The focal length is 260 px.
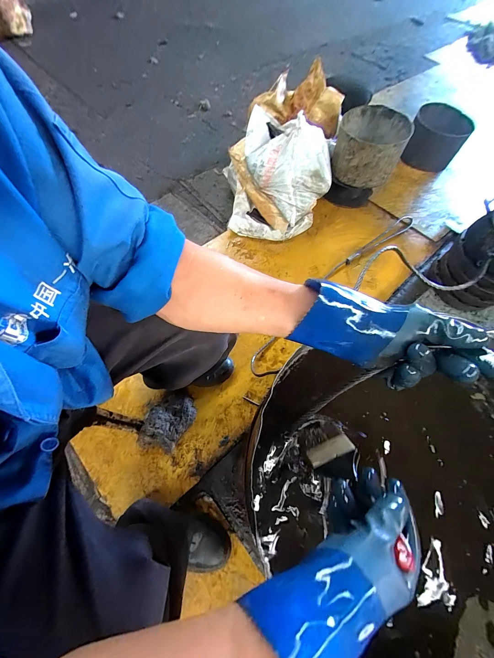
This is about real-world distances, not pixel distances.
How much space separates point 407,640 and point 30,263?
0.639 metres

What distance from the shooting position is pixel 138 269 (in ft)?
0.872

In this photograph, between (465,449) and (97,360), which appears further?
(465,449)

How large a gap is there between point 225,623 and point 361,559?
13.3 centimetres

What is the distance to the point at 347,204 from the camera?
1.254 m

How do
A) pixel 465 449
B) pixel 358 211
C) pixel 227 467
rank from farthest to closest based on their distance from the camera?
pixel 358 211
pixel 227 467
pixel 465 449

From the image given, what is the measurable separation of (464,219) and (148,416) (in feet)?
4.678

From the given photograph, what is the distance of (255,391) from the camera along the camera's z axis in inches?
33.20

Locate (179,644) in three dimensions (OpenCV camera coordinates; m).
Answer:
(-0.055, 0.255, 0.209)

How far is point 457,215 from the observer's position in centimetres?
112.1

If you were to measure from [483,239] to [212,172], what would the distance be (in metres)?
1.147

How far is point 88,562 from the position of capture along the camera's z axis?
0.972 feet

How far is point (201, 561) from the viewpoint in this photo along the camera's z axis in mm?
612

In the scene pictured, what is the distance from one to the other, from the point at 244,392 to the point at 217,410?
10.1 cm

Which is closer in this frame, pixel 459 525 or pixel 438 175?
pixel 459 525

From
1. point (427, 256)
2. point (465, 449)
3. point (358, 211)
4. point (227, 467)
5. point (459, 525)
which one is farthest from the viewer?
point (358, 211)

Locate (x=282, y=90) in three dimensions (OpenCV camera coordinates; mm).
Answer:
(150, -996, 1079)

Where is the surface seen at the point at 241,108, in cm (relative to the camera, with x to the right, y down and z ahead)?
(-3.1, -129.0, 151.8)

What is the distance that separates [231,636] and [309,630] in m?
0.064

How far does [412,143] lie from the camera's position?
1.183 metres

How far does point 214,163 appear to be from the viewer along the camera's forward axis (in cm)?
130.4

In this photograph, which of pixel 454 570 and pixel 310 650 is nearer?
pixel 310 650

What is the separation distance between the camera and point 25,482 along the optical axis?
30.7cm
